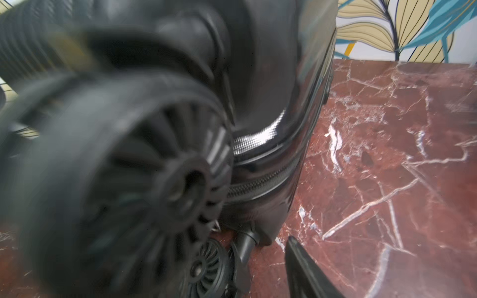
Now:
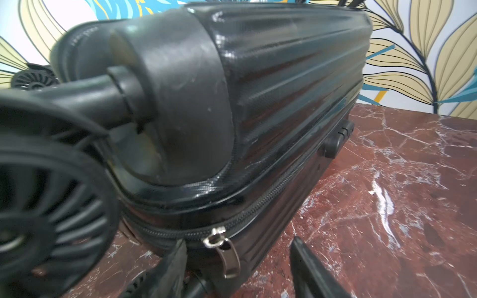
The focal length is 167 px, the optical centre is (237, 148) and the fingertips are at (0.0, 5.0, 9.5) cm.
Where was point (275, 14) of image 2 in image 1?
out of view
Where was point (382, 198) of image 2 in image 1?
[334, 138]
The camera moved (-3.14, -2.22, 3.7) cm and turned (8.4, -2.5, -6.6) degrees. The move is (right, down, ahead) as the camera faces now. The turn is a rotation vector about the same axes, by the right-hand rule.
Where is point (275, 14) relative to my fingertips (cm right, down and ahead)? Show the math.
Same point in image 1: out of view, so can't triangulate
Estimated depth ≈ 9.6 cm
Right of the camera ≈ 2.1 cm
Down from the camera ≈ -7.2 cm
Offset = (right, down, depth) - fingertips = (2.1, -7.2, 9.6) - (0.0, 5.0, 9.5) = (2.1, -12.2, 0.1) cm
Between the fingers? no
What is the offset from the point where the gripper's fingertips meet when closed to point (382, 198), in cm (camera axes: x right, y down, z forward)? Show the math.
Same point in image 1: (334, 138)
Lens distortion: small
With the camera's turn undone = (334, 138) rotated by (-8.4, 2.5, 6.6) degrees = (344, 175)
Parallax in x = 344 - 382 = -38 px
Pixels from centre = 344 - 237 = 107 px
Depth = (focal length × move right - pixels from centre × move ahead) / parallax = (167 × (-3.14) - 107 × 3.7) / (-38) = (-524.38 - 395.9) / (-38) = -920.28 / (-38) = 24.2 cm
Right of the camera ≈ 21.0 cm
Down from the camera ≈ 6.8 cm
Offset = (right, down, depth) - fingertips = (21.0, 6.8, 24.2) - (0.0, 5.0, 9.5) = (21.0, 1.8, 14.7) cm
Between the fingers? no
